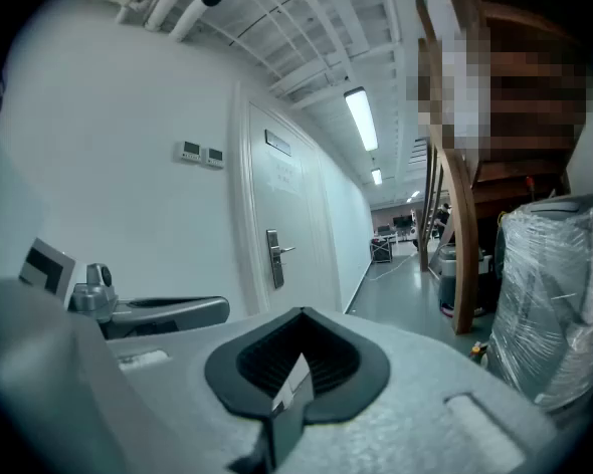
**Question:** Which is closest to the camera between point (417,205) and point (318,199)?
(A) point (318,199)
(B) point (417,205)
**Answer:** A

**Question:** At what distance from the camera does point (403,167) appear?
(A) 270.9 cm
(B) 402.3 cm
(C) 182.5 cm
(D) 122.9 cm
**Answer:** A

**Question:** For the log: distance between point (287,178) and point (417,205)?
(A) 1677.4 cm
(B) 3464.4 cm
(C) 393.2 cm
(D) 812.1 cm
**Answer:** C

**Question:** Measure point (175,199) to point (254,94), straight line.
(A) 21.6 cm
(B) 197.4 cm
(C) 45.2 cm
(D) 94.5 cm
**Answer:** D

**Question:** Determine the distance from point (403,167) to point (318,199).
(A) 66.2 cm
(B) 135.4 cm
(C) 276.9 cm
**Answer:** C

